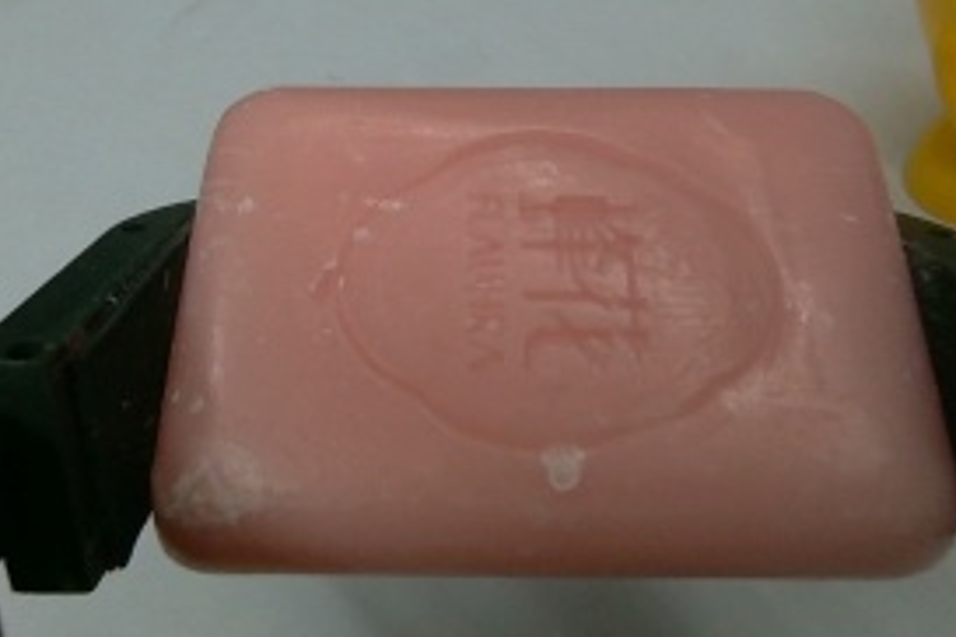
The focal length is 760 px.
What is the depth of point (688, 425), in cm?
7.1
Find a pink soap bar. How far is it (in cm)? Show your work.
Pixel: (551, 351)
Endpoints: (180, 332), (919, 332)
Apparent size = 919 - 180 = 739 px
Physical size ~ 7.5 cm
Depth = focal length * physical size / apparent size = 760 * 7.5 / 739 = 7.7 cm
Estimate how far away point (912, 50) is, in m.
0.204
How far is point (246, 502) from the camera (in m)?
0.069
